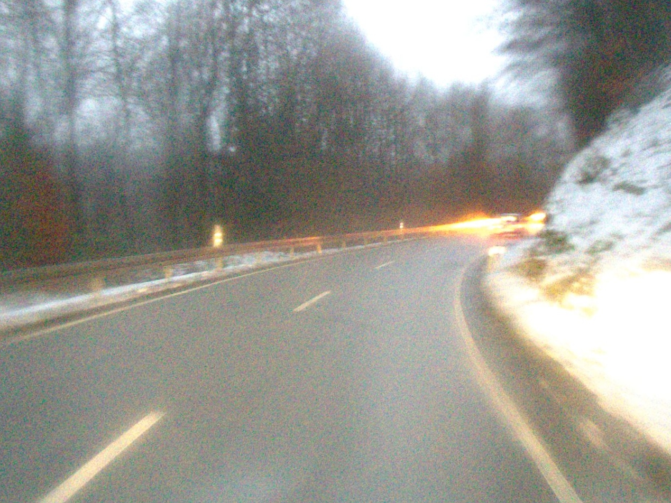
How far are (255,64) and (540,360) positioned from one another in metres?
26.9

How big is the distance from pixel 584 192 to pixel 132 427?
1153 centimetres

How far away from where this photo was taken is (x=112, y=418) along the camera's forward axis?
21.7 ft

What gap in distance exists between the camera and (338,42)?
38.8 metres

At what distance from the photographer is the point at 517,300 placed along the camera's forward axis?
580 inches

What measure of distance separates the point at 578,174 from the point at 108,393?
39.7 ft

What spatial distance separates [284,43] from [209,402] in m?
28.0

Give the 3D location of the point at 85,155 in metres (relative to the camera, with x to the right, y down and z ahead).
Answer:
(-8.61, -3.17, 29.67)

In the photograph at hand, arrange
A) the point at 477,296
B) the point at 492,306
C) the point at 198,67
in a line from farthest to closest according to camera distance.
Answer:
the point at 198,67, the point at 477,296, the point at 492,306

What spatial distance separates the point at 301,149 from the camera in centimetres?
5140

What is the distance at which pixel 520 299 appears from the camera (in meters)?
14.8

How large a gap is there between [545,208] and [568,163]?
1238 mm

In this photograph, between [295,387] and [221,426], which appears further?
[295,387]

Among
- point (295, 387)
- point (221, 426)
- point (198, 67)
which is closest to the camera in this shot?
point (221, 426)

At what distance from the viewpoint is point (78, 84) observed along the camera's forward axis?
101 feet

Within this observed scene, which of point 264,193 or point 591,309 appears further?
point 264,193

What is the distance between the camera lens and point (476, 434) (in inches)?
253

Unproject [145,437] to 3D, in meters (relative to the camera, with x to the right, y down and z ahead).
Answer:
(-1.36, 1.27, 6.20)

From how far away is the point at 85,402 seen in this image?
7.23m

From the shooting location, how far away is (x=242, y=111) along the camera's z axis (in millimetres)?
42492

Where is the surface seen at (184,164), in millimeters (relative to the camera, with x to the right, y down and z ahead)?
(-5844, -3239, 33324)

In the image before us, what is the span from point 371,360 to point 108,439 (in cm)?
402

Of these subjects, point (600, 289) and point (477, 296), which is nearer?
point (600, 289)
